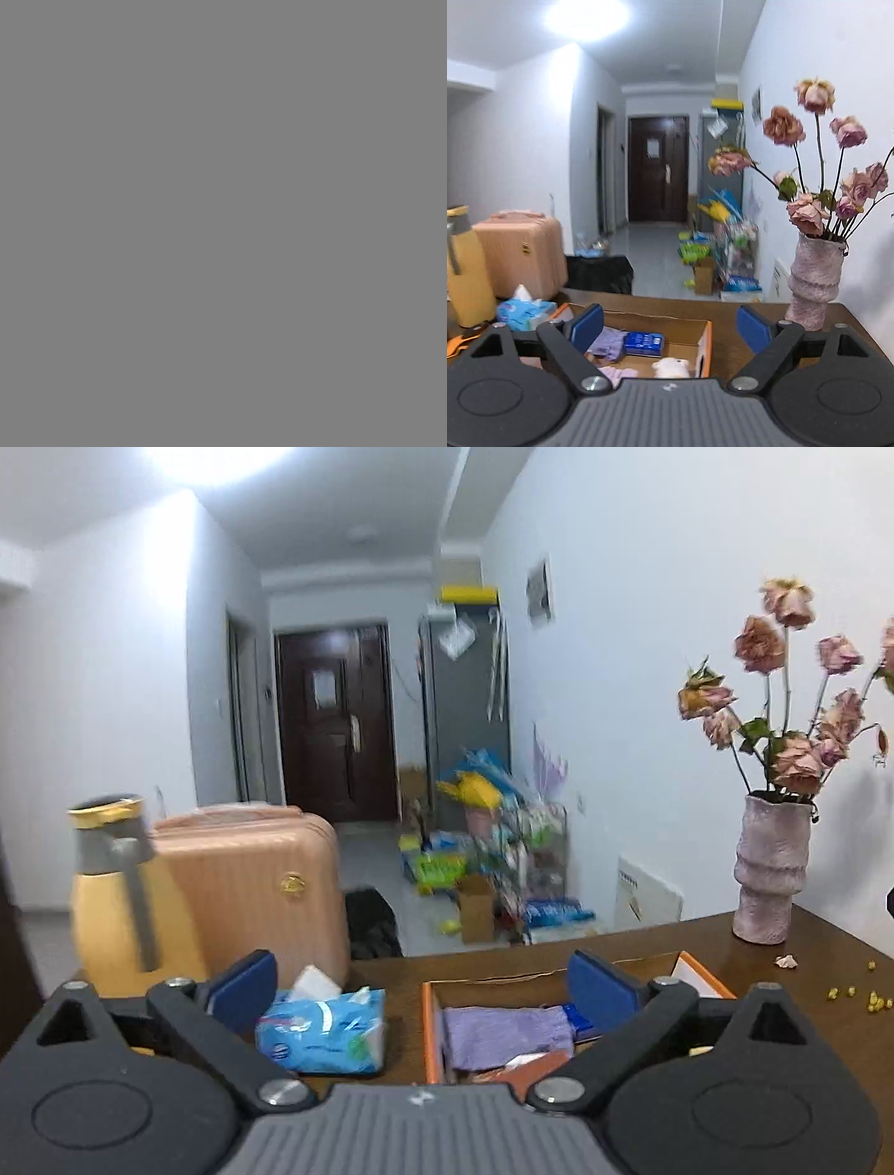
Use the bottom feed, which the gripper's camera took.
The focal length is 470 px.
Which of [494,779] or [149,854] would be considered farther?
[494,779]

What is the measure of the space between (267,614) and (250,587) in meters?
0.559

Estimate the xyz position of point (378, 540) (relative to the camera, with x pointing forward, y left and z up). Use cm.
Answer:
(352.4, 55.6, 232.0)

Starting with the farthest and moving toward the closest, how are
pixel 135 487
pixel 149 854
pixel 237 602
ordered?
1. pixel 237 602
2. pixel 135 487
3. pixel 149 854

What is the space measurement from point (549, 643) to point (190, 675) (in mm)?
2013

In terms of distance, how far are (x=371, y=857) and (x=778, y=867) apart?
3.399 m

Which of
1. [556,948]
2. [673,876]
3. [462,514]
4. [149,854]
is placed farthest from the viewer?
[462,514]

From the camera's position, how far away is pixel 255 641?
3811 mm

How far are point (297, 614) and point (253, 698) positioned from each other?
3.701 feet

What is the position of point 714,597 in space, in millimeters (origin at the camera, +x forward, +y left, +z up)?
(949, -665, 534)

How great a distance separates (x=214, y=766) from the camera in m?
2.841

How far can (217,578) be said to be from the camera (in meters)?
2.756

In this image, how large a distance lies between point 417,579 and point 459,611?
1752 mm

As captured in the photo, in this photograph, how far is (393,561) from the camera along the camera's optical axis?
4080 millimetres

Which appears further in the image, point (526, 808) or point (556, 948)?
point (526, 808)

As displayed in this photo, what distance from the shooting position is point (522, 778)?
2.881 m

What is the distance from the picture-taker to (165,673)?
7.540 feet

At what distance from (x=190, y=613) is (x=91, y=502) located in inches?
42.69

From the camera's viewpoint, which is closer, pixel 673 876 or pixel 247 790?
pixel 673 876

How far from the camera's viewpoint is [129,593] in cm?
216.0

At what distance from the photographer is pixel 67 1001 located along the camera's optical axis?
66mm

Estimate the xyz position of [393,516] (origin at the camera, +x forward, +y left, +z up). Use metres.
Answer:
(3.067, 0.376, 2.242)

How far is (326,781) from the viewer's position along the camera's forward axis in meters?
4.683
